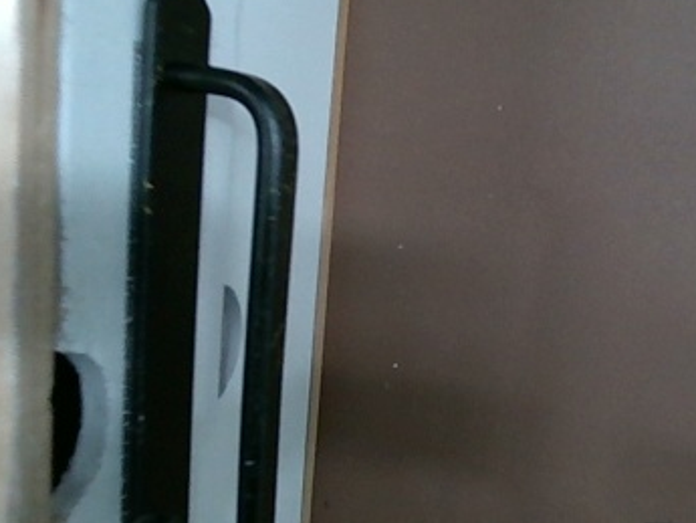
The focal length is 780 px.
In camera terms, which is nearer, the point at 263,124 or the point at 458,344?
the point at 263,124

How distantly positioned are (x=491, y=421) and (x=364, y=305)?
0.079 m

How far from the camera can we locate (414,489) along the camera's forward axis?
0.371 metres

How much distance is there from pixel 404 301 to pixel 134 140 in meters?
0.190

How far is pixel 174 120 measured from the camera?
0.655 ft

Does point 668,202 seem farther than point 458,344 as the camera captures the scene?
No

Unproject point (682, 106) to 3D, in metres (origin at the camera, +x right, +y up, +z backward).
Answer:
(0.141, 0.066, -0.314)

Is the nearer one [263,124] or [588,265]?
[263,124]

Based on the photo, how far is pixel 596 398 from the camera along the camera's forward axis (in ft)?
1.114

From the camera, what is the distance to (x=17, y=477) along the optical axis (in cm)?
17.3

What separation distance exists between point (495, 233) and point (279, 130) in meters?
0.174

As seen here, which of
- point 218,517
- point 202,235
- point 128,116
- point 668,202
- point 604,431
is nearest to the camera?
point 128,116

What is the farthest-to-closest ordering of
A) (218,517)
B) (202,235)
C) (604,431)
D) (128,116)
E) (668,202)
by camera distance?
1. (604,431)
2. (668,202)
3. (218,517)
4. (202,235)
5. (128,116)

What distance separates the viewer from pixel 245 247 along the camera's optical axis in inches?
9.67

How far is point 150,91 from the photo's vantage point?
19.1cm

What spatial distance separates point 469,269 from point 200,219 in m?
0.163

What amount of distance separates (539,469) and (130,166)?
0.794ft

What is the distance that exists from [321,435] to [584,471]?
0.412 ft

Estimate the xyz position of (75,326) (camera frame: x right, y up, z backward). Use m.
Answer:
(-0.059, -0.014, -0.182)

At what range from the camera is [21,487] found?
0.571ft

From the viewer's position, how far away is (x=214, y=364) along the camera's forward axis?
9.22 inches

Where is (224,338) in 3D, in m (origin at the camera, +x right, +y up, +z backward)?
(-0.036, -0.023, -0.238)

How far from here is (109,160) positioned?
186 mm
